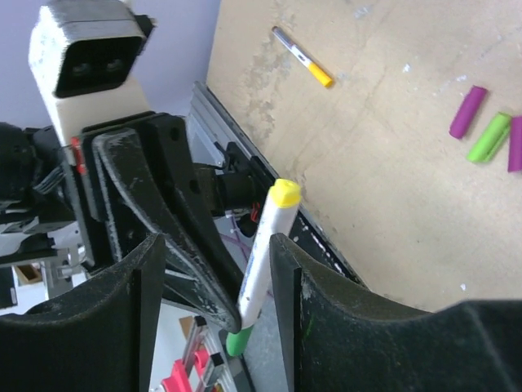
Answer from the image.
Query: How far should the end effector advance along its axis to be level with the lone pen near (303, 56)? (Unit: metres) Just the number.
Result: 0.34
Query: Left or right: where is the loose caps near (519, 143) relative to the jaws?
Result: right
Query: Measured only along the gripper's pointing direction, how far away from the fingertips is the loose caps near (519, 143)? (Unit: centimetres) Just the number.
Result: 11
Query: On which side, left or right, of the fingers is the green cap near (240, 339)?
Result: right
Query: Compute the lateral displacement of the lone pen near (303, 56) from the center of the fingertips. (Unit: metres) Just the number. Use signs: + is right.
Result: 0.11
